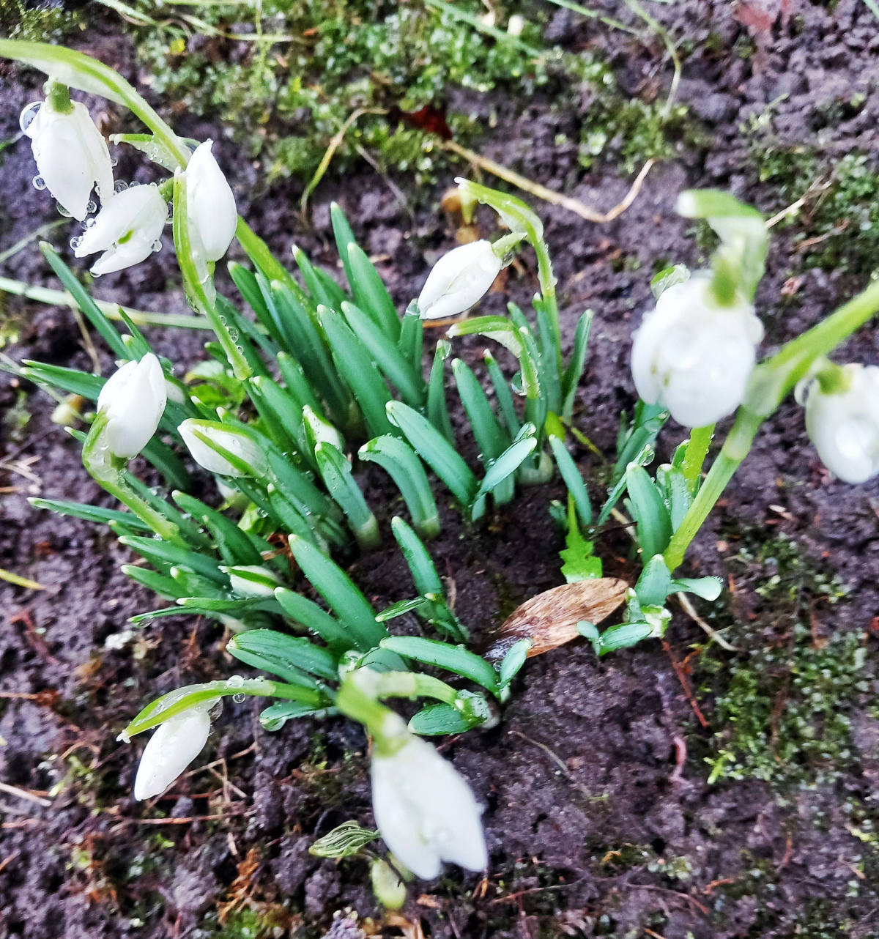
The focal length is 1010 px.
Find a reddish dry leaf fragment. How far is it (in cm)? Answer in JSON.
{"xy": [559, 615], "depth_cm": 19.4}
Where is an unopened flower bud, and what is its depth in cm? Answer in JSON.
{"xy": [696, 353], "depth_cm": 13.4}
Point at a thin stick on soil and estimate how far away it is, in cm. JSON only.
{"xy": [551, 193], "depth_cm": 25.8}
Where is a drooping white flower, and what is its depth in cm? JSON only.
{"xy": [425, 808], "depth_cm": 13.2}
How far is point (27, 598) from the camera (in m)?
0.239
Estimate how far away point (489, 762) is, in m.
0.194
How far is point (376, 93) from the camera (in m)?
0.264
